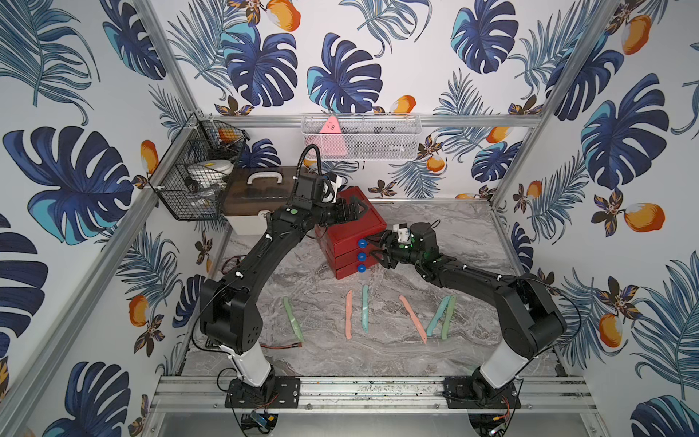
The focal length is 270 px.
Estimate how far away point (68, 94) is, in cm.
52.9
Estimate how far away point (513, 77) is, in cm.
85.8
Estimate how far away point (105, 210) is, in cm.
60.6
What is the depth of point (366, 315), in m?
0.899
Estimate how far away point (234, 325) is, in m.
0.459
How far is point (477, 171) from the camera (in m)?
1.151
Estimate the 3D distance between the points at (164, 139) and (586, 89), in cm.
125.1
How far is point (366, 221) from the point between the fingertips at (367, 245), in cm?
7.6
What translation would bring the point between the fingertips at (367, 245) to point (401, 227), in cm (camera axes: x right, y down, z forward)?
11.3, -5.9, 1.0
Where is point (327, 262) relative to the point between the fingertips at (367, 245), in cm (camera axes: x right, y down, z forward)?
-14.1, 7.3, 15.3
